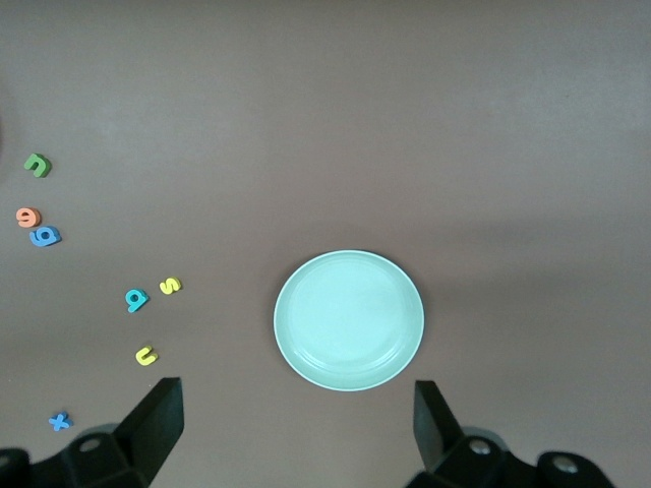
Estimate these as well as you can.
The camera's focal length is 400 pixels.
Operator: Relative to the hand, does the blue plate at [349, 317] fall on the left or right? Tell me briefly.
Robot: Right, as far as I can tell.
Operator: Along the approach axis only, how far from the fingertips to the blue plate? No need to be exact. Tell me briefly.
Robot: 367 millimeters more.
